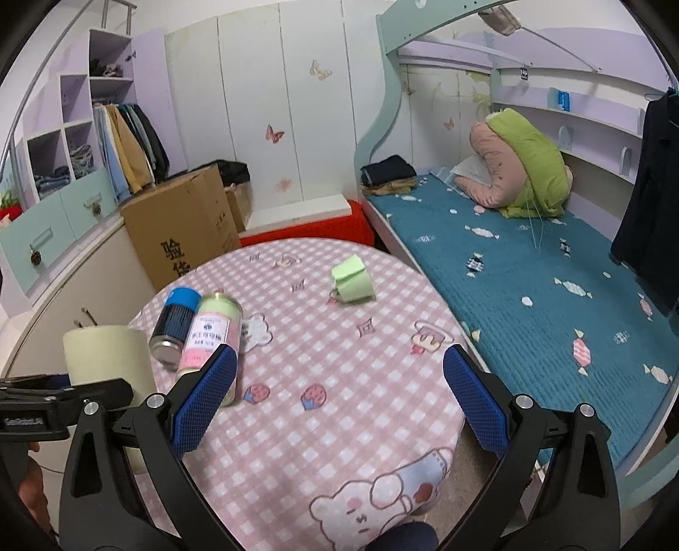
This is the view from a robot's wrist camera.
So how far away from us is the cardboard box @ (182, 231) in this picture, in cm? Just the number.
97.2
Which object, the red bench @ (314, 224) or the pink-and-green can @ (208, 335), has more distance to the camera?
red bench
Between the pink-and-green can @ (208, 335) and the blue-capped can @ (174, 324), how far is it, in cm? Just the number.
7.5
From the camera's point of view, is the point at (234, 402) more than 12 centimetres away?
Yes
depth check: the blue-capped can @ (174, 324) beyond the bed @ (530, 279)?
No
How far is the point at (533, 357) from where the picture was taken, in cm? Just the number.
49.8
